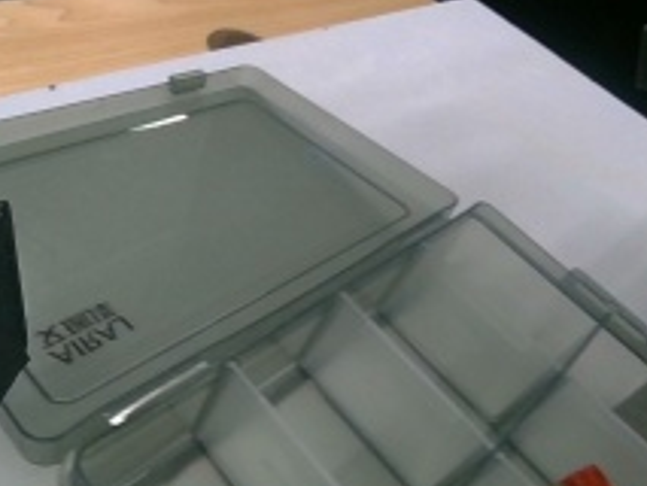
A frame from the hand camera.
Input: What's the 3D distance the surface at [466, 472] to the surface at [438, 475]? Use m. Digits only.
Output: 0.012
Input: the depth at the surface at [484, 335]? Use m. Digits only.
Output: 0.238
Input: Say the depth of the surface at [466, 472]. Use m. Digits only.
Output: 0.199
